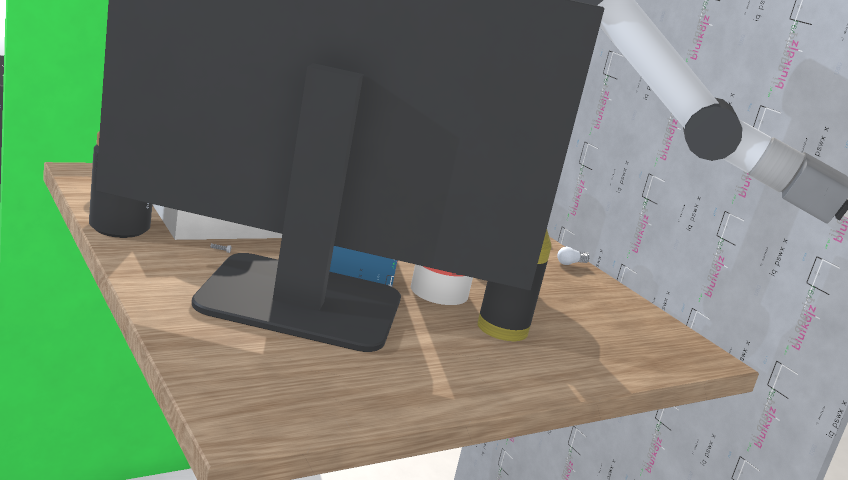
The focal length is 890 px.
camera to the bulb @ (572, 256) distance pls ~1320 mm
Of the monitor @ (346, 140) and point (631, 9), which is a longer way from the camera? point (631, 9)
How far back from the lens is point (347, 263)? ~1121 mm
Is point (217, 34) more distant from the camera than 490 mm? yep
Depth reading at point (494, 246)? ~991 mm
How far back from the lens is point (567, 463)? ~1755 mm
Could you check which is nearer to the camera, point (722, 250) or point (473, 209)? point (473, 209)
